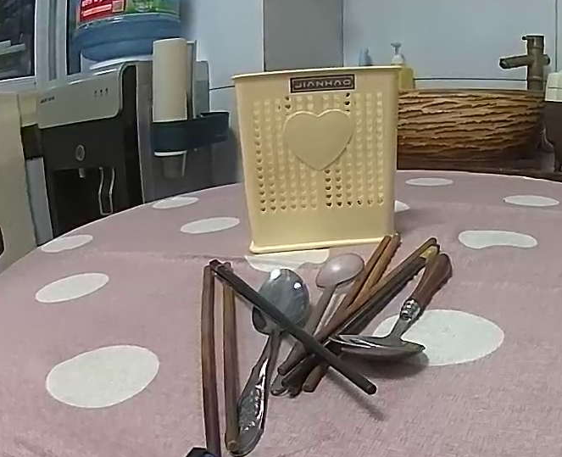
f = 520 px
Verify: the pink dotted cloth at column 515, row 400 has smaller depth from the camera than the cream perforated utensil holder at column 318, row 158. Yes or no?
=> yes
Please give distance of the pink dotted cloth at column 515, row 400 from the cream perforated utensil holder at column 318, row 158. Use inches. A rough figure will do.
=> about 11 inches
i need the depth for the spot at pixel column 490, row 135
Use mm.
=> about 915 millimetres
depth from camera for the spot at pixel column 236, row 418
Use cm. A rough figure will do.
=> about 21 centimetres
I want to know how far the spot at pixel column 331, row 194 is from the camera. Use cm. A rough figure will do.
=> about 45 centimetres
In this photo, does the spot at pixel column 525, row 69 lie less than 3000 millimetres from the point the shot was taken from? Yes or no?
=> yes
